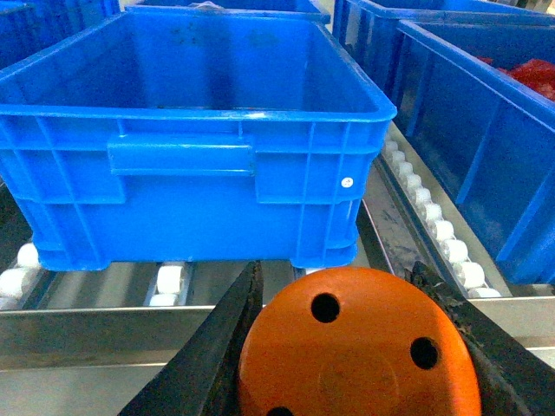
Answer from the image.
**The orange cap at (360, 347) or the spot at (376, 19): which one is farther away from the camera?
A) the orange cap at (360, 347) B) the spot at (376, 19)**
B

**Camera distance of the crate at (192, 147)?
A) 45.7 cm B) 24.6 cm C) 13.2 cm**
B

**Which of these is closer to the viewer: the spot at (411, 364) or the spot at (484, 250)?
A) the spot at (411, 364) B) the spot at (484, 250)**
A

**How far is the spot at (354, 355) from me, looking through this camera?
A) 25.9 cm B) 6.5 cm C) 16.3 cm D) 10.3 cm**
B

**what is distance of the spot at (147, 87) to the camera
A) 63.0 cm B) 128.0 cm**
A

